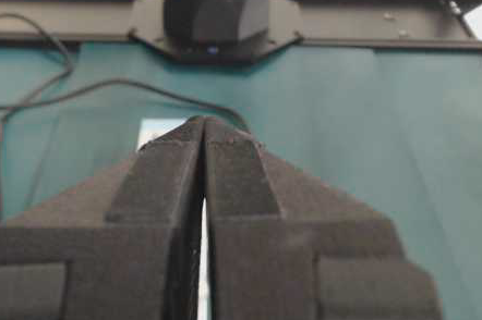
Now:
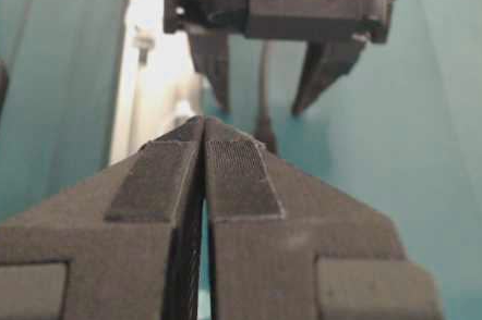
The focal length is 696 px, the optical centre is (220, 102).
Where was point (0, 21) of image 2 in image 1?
[9, 194]
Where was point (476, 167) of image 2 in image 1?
out of view
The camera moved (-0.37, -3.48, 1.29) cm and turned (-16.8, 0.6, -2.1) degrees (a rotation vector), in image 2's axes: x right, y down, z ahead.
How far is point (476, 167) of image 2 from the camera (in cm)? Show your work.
Same point in image 1: out of view, so can't triangulate
Estimated depth ≈ 49.6 cm
